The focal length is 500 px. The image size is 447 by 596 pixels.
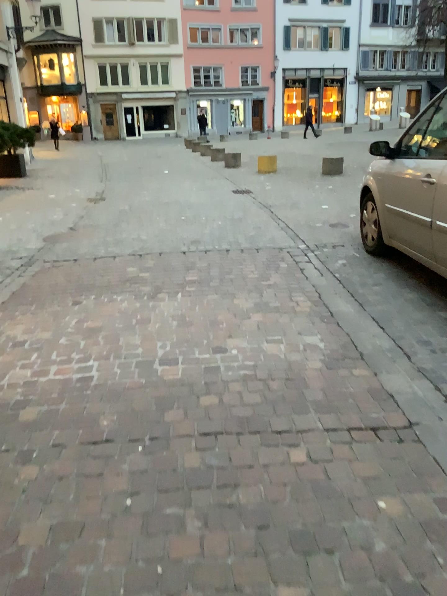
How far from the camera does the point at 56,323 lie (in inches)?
142

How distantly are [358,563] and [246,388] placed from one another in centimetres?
112

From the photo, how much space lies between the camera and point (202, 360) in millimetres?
2873

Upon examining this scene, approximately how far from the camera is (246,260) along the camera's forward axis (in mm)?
4883

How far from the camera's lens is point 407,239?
3.90m

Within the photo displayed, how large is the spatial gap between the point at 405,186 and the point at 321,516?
2770 millimetres

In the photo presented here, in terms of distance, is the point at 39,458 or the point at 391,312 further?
the point at 391,312

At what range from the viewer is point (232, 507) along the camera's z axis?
5.72 feet

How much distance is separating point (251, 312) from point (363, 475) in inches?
72.3

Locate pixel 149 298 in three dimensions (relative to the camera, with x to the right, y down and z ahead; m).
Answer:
(-0.60, 0.05, 4.02)

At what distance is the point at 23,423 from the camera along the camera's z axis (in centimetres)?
234

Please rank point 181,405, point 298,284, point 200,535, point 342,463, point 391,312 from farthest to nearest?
point 298,284
point 391,312
point 181,405
point 342,463
point 200,535

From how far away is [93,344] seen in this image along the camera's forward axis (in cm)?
318

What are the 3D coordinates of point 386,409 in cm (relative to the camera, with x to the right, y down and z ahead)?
(77, 56, 234)

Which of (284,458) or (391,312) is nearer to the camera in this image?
(284,458)

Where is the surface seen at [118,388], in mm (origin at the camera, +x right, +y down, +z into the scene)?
(-541, 508, 2586)

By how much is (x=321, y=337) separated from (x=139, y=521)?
179 centimetres

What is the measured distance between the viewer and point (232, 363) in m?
2.83

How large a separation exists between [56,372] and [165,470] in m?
1.16

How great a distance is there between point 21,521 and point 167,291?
257 cm

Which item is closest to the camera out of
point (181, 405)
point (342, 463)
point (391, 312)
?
point (342, 463)

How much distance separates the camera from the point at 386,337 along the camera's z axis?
3121mm

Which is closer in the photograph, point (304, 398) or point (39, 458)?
point (39, 458)
